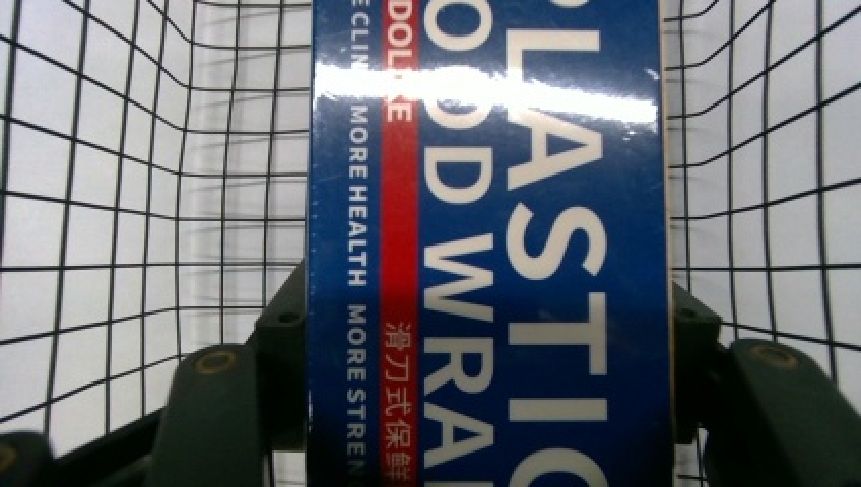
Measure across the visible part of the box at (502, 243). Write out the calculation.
True span ~ 4.6 cm
Opposite edges: (309, 243), (665, 243)
Span in the image = 665 - 309 = 356 px
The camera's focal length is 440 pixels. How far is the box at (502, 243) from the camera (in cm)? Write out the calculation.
Depth = focal length * true span / span in the image = 440 * 4.6 / 356 = 5.7 cm
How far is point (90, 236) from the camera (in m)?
0.14
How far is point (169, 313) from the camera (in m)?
0.14
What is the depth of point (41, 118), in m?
0.15
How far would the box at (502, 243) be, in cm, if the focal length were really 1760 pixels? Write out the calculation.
Depth = focal length * true span / span in the image = 1760 * 4.6 / 356 = 22.7 cm
